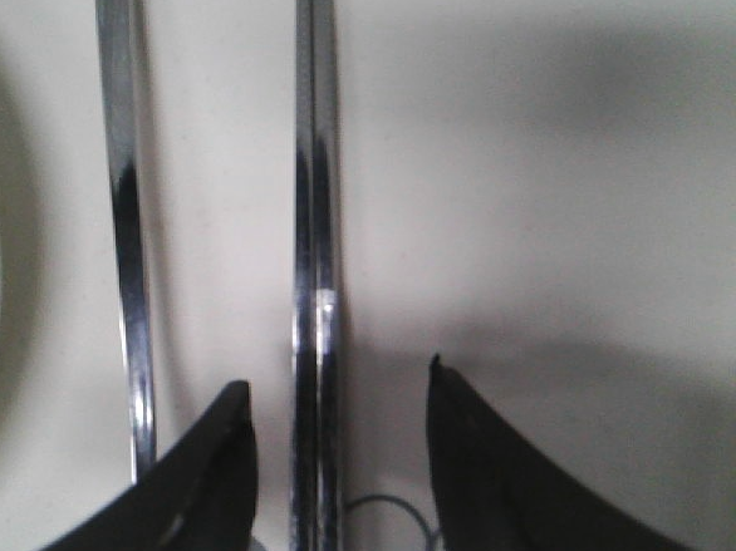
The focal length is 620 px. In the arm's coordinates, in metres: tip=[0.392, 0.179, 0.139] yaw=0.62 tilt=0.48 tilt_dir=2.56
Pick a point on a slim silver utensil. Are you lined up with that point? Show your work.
Slim silver utensil: at (315, 532)
Going straight down, the gripper lands at: (363, 402)
Gap right in the image ≈ -0.011 m
Gap up in the image ≈ -0.029 m
Image right, in the arm's axes = (cos(yaw), sin(yaw)) = (cos(0.62), sin(0.62)) = (0.814, 0.581)
Image up, in the arm's axes = (-sin(yaw), cos(yaw)) = (-0.581, 0.814)
Move = gap right × image right + gap up × image up = -0.011 × (0.814, 0.581) + (-0.029) × (-0.581, 0.814) = (0.008, -0.030) m
New position = tip + move = (0.392, 0.179) + (0.008, -0.030) = (0.400, 0.149) m
Distance to move = √(0.008² + (-0.030)²) = 0.031 m
Lined up (within 0.02 m)? 0.031 ≥ 0.02, so no
